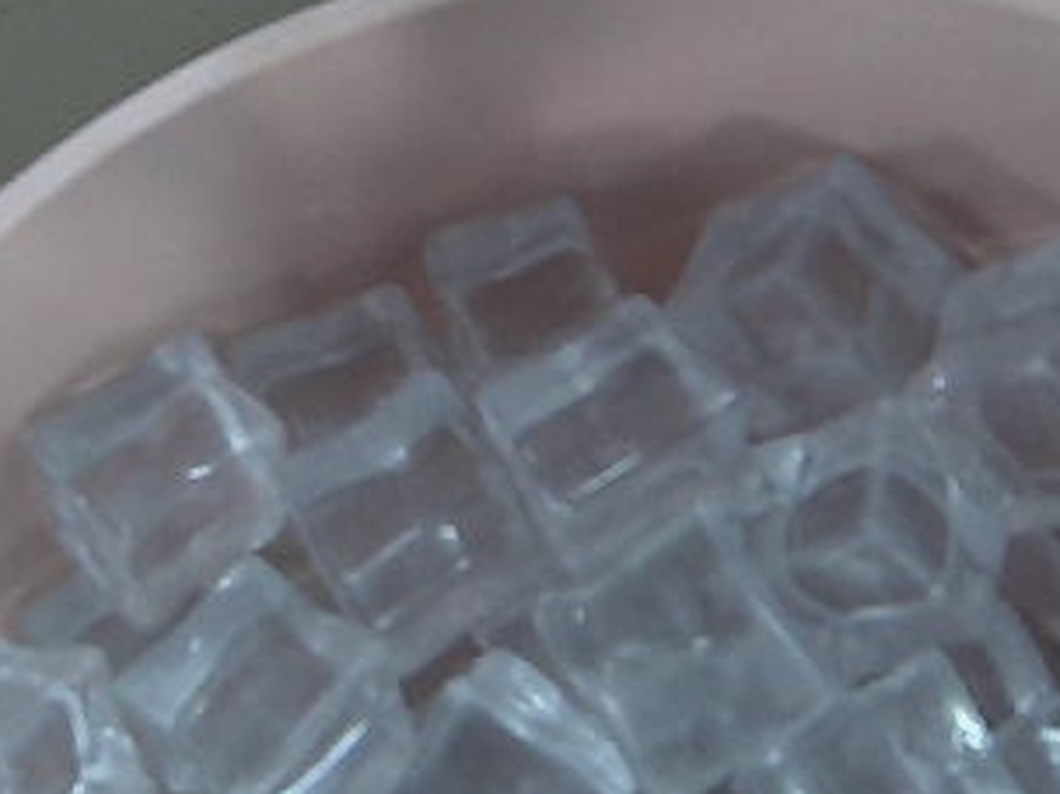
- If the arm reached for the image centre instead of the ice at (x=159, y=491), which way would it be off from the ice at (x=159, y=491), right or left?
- Right
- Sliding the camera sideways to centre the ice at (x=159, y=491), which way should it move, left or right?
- Left
